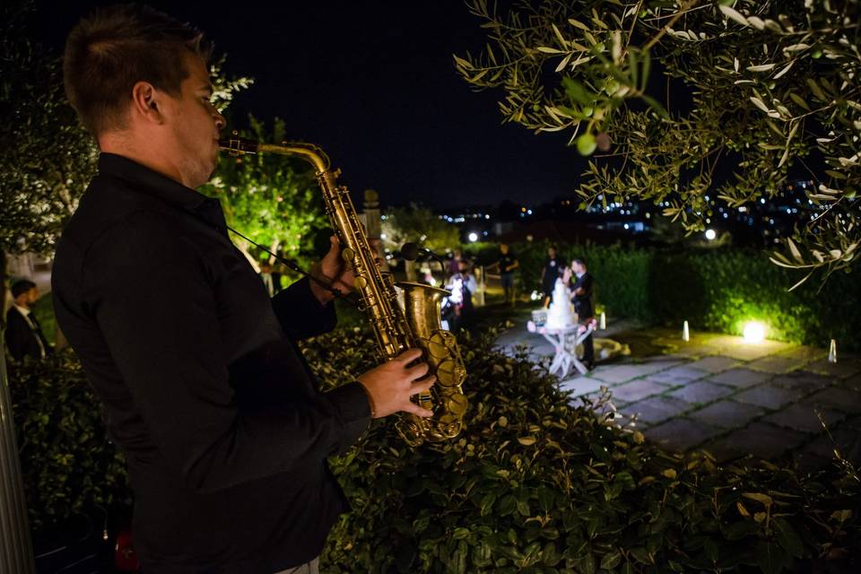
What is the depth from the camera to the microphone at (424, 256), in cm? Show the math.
Edge pixels: (400, 249), (444, 260)
Physical span parallel to the image plane ≈ 23.5 cm
Span in the image = √((444 − 400)² + (260 − 249)²) = 45 px
Focal length ≈ 510 px
Depth = focal length × physical span / span in the image = 510 × 23.5 / 45 = 266.3 cm
